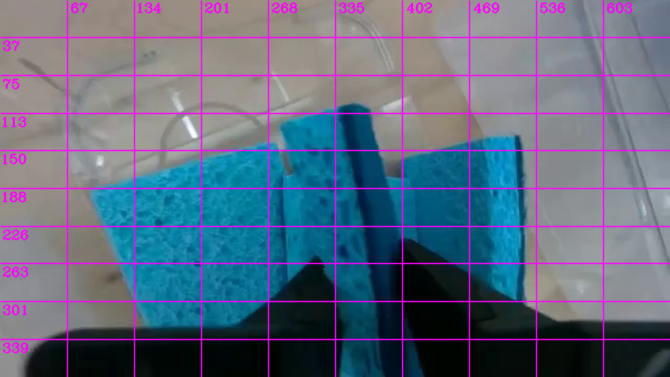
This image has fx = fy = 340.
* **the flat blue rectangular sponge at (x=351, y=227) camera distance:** 8 centimeters
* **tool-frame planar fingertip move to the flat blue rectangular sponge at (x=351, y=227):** left: 1 centimeter, up: 2 centimeters
